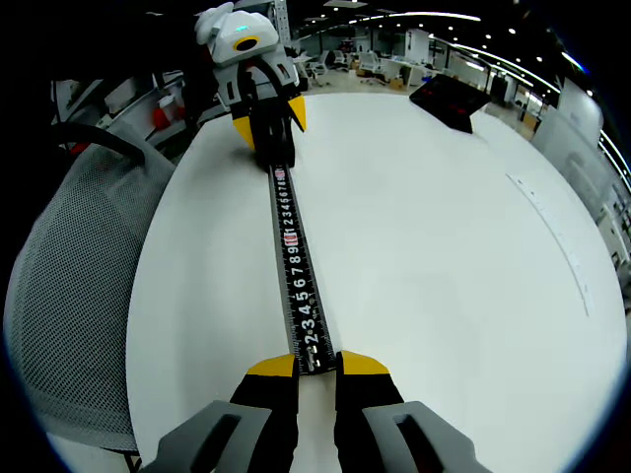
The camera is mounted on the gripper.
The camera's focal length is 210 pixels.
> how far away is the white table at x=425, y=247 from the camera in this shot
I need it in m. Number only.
0.166
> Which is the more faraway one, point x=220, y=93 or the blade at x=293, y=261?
point x=220, y=93
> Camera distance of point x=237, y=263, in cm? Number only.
16.9
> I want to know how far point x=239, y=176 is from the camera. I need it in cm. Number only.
24.2
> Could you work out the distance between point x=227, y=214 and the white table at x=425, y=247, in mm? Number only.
197
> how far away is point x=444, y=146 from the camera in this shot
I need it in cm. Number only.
27.1
